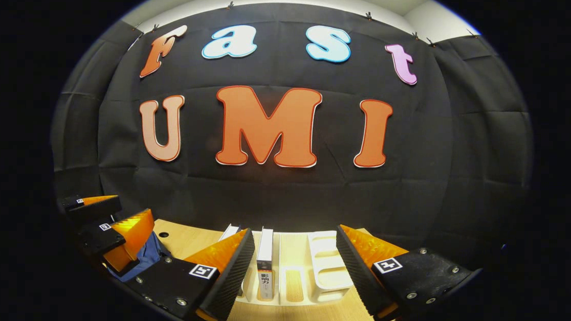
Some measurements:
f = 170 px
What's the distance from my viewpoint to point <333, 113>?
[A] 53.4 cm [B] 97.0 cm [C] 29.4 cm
A
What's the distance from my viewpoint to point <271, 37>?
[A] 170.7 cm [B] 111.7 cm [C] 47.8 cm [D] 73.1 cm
C
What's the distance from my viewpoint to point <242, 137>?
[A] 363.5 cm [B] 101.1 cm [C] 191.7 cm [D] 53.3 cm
D
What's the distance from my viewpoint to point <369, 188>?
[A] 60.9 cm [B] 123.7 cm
A
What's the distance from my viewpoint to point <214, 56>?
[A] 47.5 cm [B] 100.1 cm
A
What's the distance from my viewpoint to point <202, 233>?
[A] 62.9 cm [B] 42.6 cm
A
